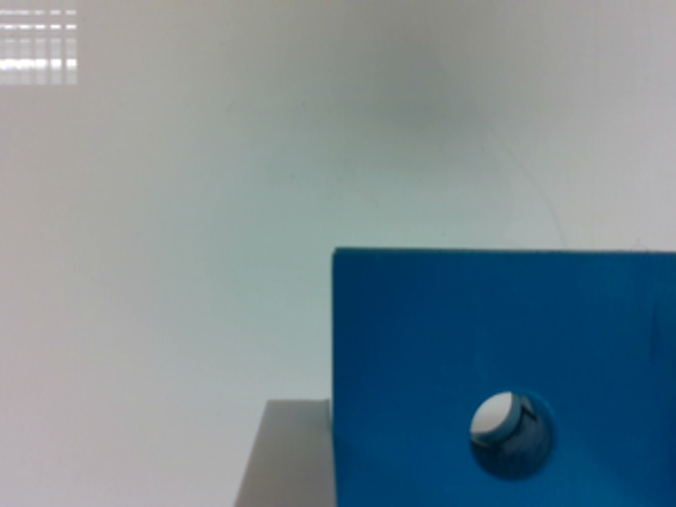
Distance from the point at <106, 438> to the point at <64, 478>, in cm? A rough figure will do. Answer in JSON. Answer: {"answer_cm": 2}
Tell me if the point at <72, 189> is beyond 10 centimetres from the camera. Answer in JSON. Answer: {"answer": true}
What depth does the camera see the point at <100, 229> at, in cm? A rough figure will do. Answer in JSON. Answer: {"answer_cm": 26}
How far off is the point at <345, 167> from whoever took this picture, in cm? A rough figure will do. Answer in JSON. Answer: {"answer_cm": 26}
